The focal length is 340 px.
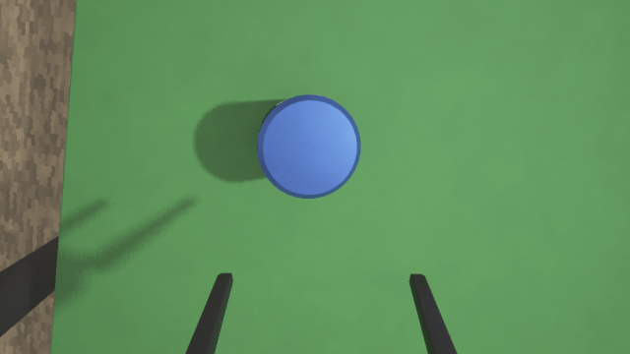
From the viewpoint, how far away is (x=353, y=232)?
373 millimetres

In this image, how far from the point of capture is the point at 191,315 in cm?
36.5

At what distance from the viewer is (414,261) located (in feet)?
1.282

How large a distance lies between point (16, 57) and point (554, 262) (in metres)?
1.301

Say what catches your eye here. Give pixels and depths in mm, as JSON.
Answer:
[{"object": "can", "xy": [308, 146], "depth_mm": 236}]

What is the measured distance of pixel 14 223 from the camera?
1.016 meters

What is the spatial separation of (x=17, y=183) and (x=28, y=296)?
564 mm

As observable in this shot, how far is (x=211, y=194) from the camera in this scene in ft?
1.124

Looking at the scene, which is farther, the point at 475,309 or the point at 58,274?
the point at 475,309

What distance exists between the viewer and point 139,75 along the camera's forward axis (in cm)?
31.2

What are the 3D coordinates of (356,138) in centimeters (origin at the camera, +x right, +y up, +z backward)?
(3.0, 2.7, -24.1)

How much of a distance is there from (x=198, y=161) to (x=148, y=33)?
0.402ft

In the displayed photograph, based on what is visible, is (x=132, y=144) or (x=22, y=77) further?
(x=22, y=77)

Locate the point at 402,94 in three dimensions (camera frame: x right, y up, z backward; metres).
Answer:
(0.090, 0.085, -0.350)

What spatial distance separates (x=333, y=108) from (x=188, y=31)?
172mm

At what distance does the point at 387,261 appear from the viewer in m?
0.386

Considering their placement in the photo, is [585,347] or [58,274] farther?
[585,347]

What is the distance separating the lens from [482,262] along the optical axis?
40.4 cm
